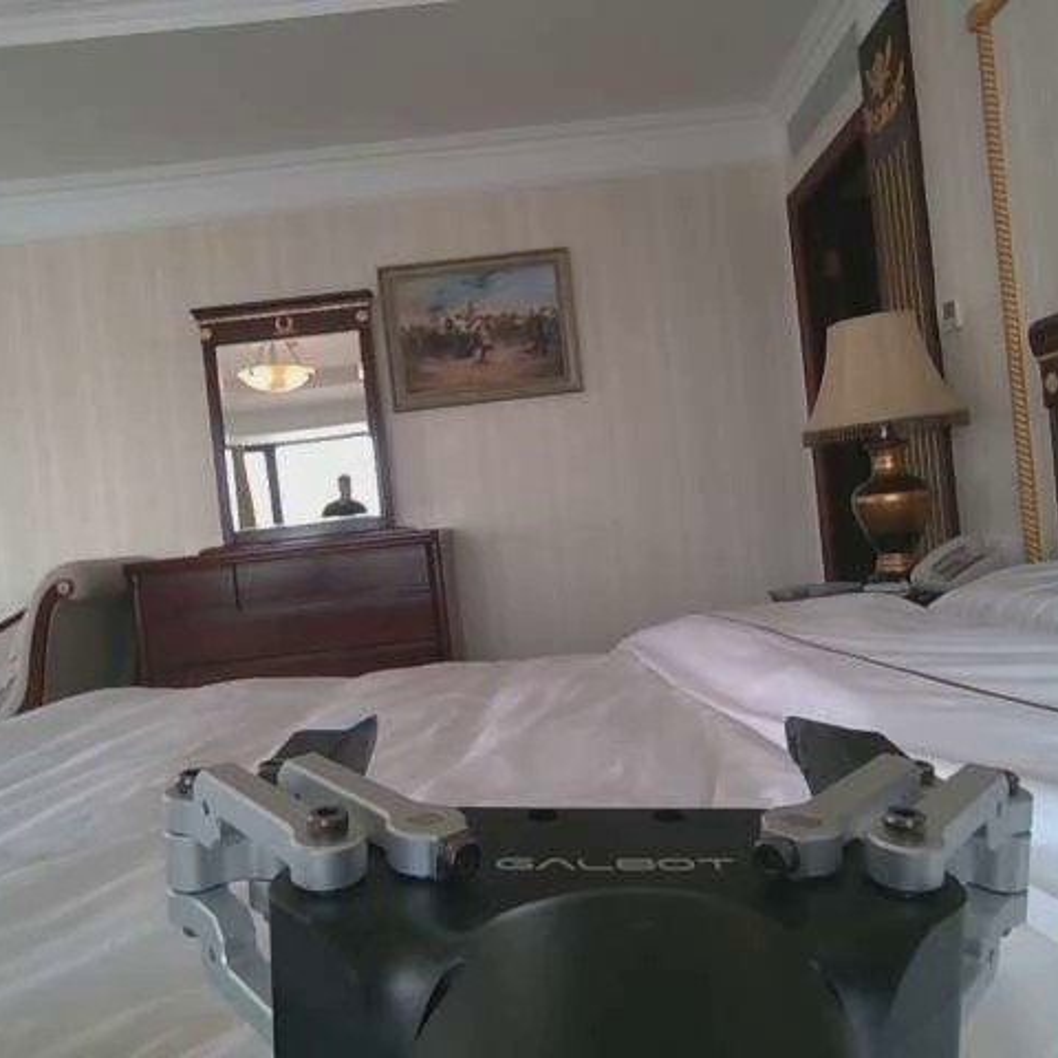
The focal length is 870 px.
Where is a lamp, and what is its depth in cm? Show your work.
Pixel: (884, 384)
Edges: (835, 325), (929, 513)
Size in the image = sqrt((929 - 835)^2 + (513 - 325)^2) = 210 px
Actual size: about 56.9 cm
Depth = focal length * actual size / size in the image = 870 * 56.9 / 210 = 235.7 cm
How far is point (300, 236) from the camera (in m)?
3.586
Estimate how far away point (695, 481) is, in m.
3.639
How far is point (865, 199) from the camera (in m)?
3.167
